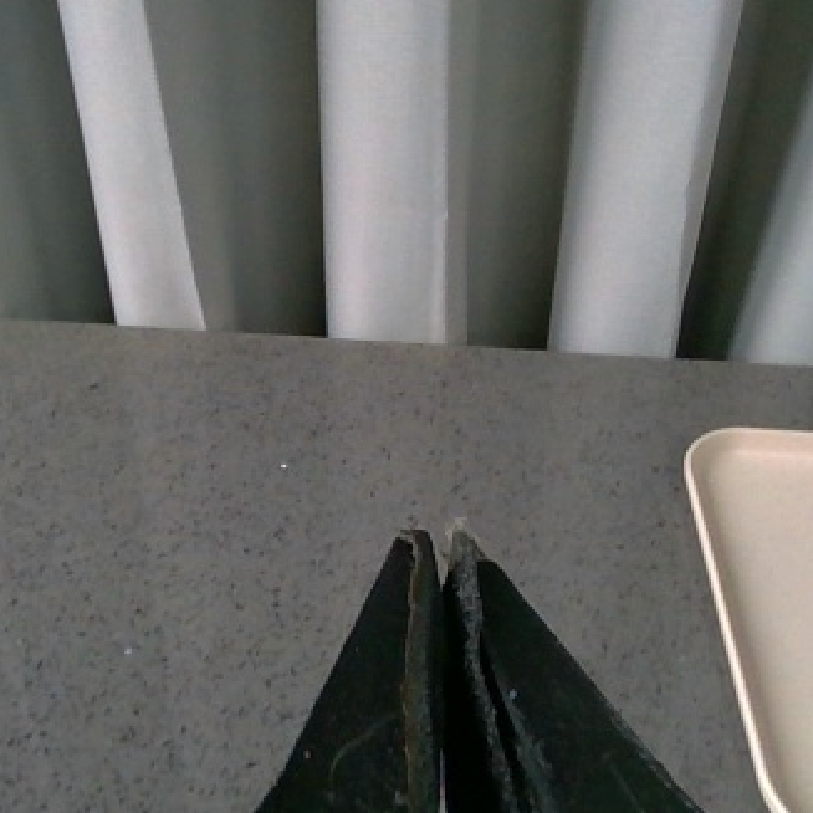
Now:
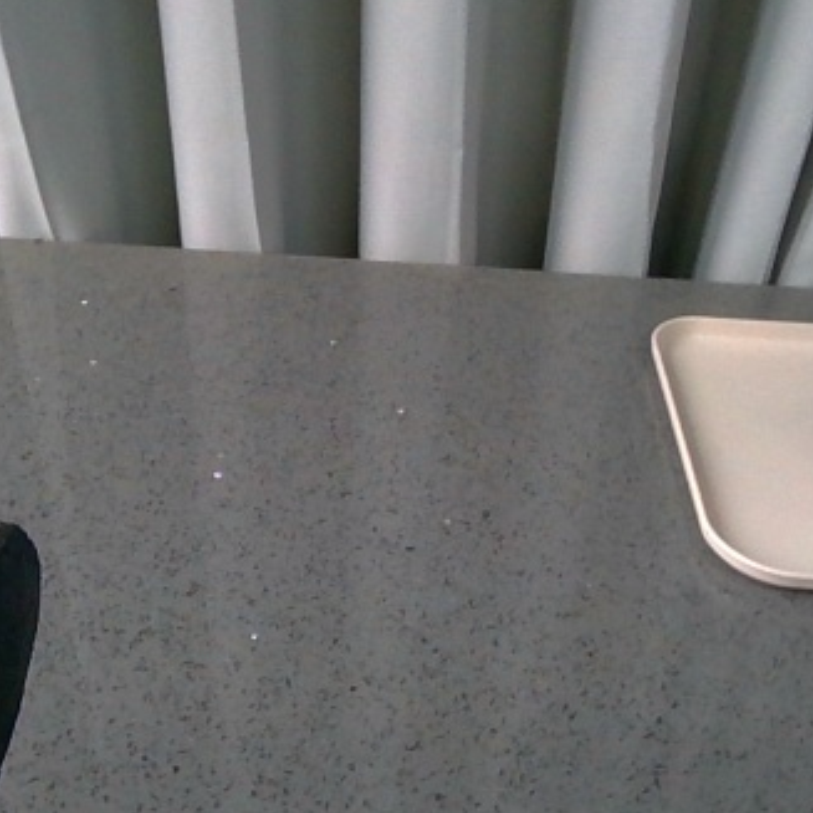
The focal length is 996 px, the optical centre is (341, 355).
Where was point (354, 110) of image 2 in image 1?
[314, 161]
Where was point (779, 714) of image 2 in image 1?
out of view
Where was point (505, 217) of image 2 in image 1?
[502, 286]
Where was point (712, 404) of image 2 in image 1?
[765, 557]
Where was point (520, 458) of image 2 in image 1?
hidden
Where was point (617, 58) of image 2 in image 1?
[641, 101]
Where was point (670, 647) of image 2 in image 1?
out of view
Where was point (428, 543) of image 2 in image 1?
hidden
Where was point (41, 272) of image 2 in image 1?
out of view
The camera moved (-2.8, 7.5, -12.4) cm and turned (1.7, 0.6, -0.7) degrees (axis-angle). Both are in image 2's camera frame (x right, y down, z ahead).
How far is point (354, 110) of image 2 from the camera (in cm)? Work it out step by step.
In image 1: (314, 161)
Lens distortion: small
Without the rotation = (314, 161) rotated by (-1.7, -0.6, 0.7) degrees = (306, 191)
Disparity in y = 191 - 110 = 81 px
Pixels from centre = 191 - 355 = -164 px
Depth = (focal length * move down - pixels from centre * move ahead) / disparity = (996 * 7.5 - (-164) * (-12.4)) / 81 = (7470 - 2033.6) / 81 = 5436.4 / 81 = 67.1 cm
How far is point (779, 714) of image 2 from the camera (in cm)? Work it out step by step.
In image 1: out of view, so can't triangulate
Estimated depth ~ 36.7 cm
